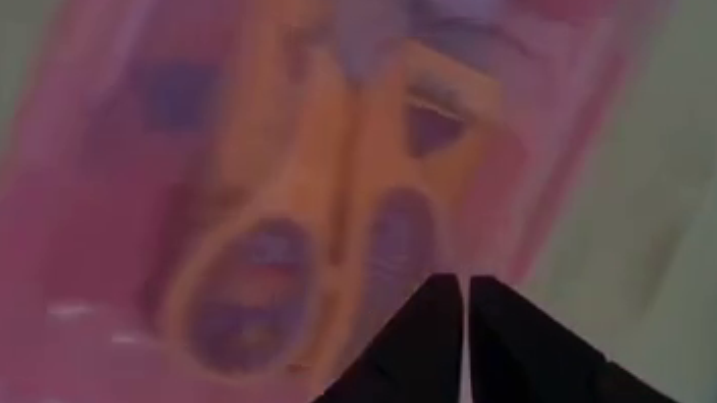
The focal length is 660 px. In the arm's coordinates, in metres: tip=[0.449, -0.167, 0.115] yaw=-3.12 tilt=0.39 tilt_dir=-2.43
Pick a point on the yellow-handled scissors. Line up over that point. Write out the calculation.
Yellow-handled scissors: pixel (306, 192)
Spot straight below the gripper: (339, 222)
Error right in the image ≈ -0.011 m
Error up in the image ≈ 0.010 m
Image right, in the arm's axes = (cos(yaw), sin(yaw)) = (cos(-3.12), sin(-3.12)) = (-1.000, -0.022)
Image up, in the arm's axes = (-sin(yaw), cos(yaw)) = (0.022, -1.000)
Move = error right * image right + error up * image up = -0.011 * (-1.000, -0.022) + 0.010 * (0.022, -1.000) = (0.011, -0.010) m
New position = tip + move = (0.449, -0.167) + (0.011, -0.010) = (0.460, -0.177) m
Distance to move = sqrt(0.011^2 + (-0.010)^2) = 0.015 m
Already lined up (within 0.02 m)? 0.015 < 0.02, so yes
